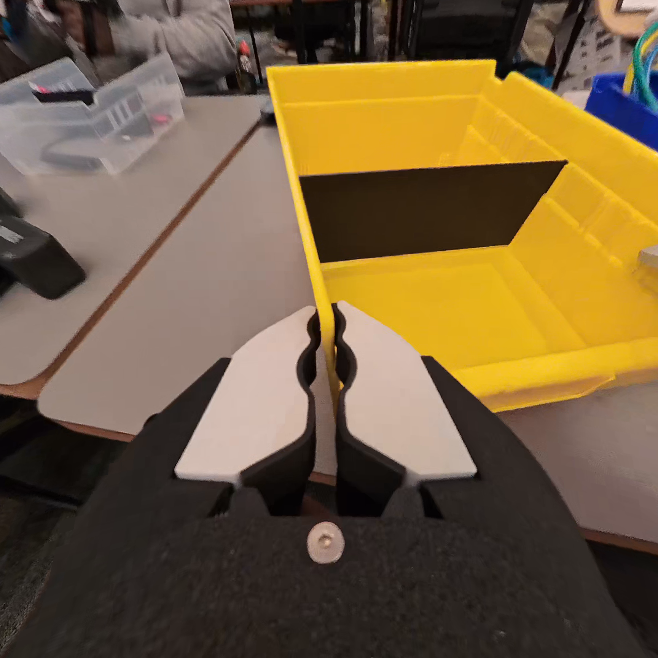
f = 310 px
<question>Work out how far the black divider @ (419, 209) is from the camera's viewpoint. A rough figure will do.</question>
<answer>About 230 millimeters.</answer>
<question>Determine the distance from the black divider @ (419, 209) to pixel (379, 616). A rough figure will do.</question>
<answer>That's roughly 236 millimeters.</answer>
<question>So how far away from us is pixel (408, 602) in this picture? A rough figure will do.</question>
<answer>About 43 millimeters from the camera.</answer>
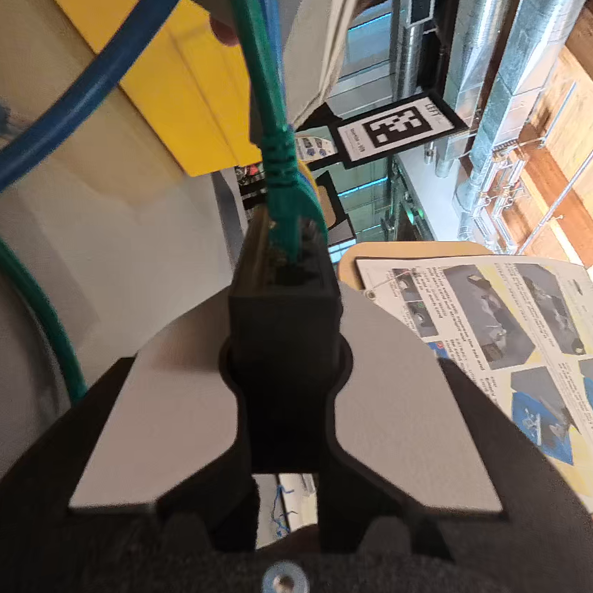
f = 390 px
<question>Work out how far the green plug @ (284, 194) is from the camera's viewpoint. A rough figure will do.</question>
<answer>About 85 millimeters.</answer>
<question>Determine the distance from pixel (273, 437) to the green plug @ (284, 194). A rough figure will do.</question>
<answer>That's roughly 57 millimeters.</answer>
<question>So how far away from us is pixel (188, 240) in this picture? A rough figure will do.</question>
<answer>About 327 millimeters from the camera.</answer>
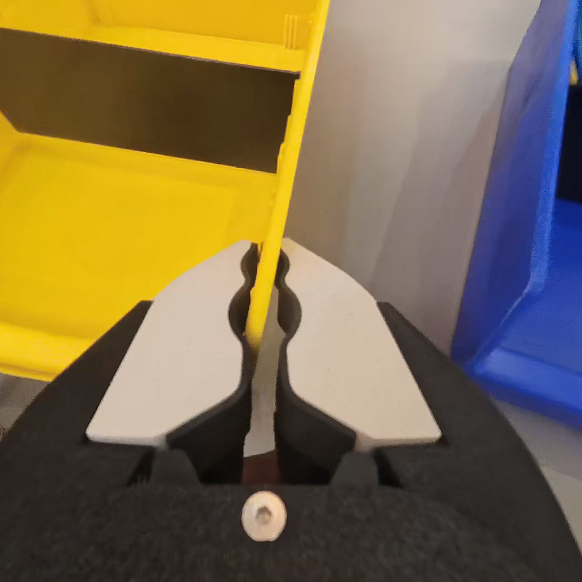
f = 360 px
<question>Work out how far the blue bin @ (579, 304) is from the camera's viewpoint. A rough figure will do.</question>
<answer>About 219 millimeters.</answer>
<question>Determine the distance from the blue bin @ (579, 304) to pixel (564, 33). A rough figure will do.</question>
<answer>That's roughly 142 millimeters.</answer>
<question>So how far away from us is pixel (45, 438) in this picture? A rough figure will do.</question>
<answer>About 61 millimeters from the camera.</answer>
